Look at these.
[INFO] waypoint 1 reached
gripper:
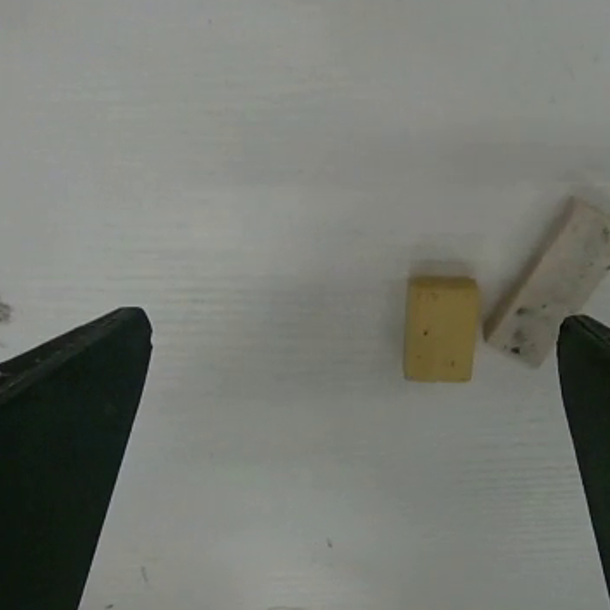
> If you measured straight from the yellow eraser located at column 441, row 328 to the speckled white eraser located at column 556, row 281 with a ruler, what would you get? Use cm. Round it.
about 4 centimetres
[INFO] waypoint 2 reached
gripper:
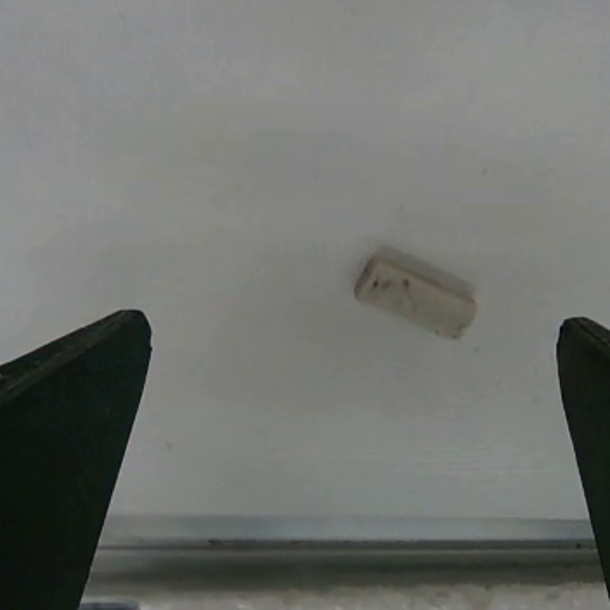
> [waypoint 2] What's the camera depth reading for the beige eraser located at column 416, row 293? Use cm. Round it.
about 31 centimetres
